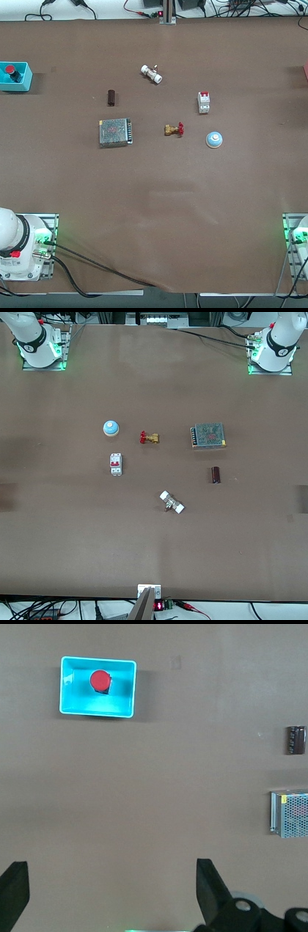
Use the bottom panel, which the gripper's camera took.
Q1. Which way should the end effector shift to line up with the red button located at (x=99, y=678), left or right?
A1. Hmm, left.

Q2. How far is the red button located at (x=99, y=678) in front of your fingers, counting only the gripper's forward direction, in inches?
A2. Roughly 15.2 inches.

